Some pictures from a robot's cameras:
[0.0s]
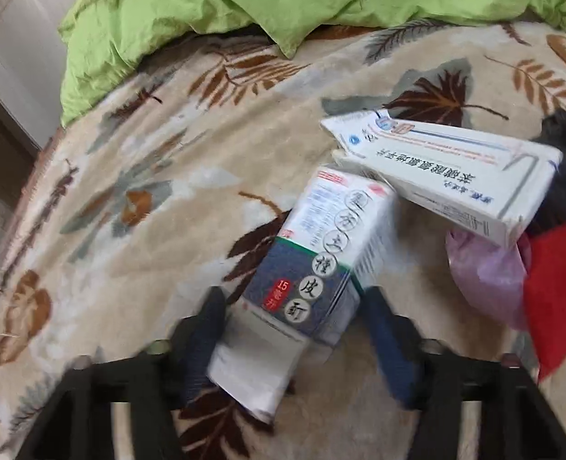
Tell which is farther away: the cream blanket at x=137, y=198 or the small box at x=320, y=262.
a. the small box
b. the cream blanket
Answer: b
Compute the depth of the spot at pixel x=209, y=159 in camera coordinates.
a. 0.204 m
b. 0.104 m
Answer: a
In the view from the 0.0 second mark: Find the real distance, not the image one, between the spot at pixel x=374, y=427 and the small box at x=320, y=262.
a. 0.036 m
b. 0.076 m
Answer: b
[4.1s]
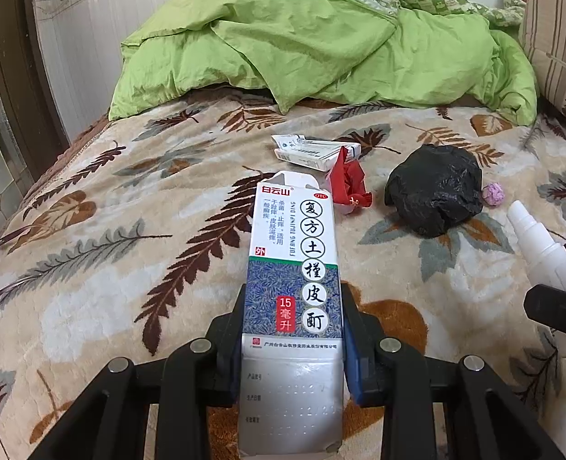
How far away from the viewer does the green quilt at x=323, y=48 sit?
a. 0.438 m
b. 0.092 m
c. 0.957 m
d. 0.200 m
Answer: a
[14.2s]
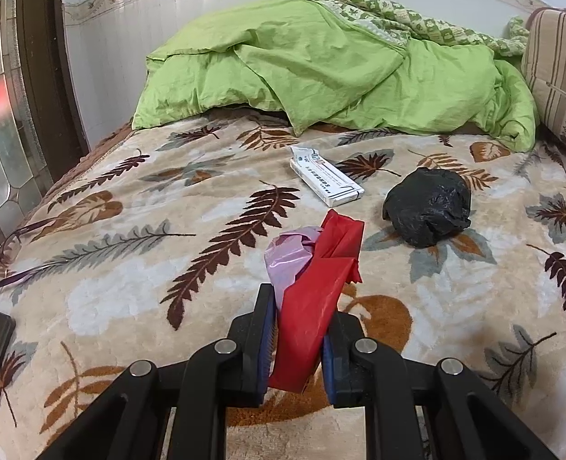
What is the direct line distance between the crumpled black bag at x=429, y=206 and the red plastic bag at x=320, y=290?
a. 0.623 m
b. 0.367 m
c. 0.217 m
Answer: c
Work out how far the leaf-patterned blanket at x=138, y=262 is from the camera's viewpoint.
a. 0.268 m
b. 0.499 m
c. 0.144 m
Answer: a
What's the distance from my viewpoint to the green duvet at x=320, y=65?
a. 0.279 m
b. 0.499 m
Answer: b
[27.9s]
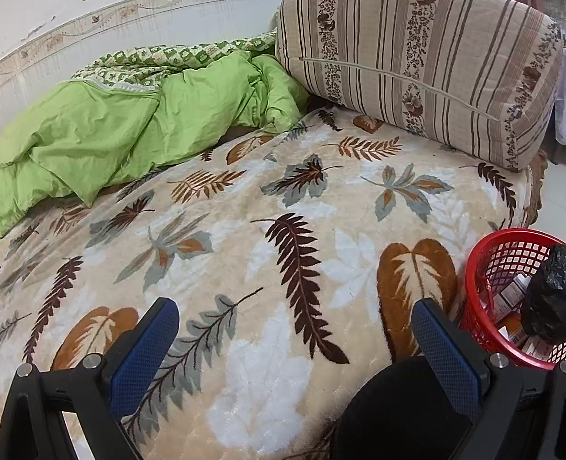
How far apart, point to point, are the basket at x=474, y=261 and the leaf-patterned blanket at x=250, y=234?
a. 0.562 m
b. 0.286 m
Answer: b
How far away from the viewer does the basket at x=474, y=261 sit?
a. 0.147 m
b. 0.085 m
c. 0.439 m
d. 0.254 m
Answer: d
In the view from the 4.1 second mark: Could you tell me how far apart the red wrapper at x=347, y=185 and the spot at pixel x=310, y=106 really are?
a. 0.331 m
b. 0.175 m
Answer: a
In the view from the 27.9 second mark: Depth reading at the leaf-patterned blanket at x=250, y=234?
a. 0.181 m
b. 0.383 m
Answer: b
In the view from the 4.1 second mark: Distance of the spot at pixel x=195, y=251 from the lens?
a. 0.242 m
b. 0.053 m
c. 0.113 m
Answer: a
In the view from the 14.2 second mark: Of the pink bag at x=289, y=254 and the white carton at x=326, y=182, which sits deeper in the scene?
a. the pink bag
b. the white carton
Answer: b
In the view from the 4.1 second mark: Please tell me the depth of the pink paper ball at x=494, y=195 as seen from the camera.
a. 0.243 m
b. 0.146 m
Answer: a
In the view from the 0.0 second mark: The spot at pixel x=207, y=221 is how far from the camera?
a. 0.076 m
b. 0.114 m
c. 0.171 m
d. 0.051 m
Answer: c
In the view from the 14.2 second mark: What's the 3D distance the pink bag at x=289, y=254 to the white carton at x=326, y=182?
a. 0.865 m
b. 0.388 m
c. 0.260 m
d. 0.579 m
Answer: c
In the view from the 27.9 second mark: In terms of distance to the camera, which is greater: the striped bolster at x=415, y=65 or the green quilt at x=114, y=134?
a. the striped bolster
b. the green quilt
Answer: b
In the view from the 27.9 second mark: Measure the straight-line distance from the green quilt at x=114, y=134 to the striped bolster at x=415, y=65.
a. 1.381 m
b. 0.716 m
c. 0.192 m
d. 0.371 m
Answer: b
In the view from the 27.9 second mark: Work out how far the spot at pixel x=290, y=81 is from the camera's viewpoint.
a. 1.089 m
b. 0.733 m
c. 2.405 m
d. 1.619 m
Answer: b
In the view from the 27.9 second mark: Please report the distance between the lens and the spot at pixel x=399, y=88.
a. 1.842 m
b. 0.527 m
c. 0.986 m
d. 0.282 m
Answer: b
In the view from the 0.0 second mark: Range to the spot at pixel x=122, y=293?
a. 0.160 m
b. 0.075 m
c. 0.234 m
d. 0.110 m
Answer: a
